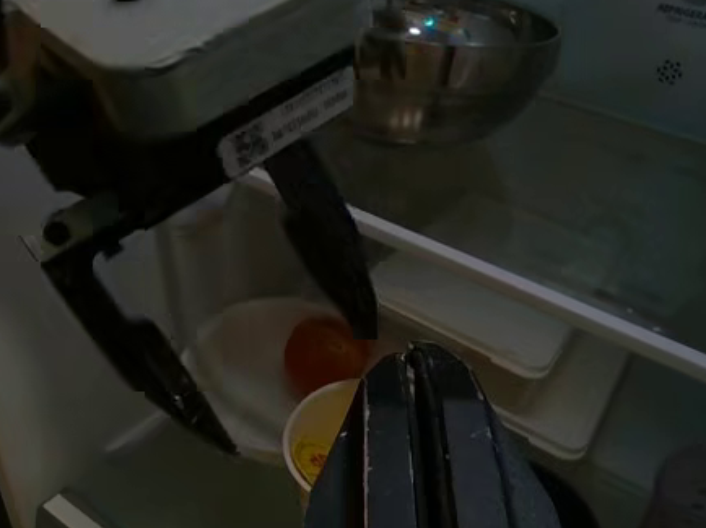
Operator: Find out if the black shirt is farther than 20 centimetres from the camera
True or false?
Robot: not visible
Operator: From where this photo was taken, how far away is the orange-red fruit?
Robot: 46.9 centimetres
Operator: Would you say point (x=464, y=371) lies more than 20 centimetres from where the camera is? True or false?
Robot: false
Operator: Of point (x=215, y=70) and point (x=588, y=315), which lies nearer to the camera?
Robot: point (x=215, y=70)
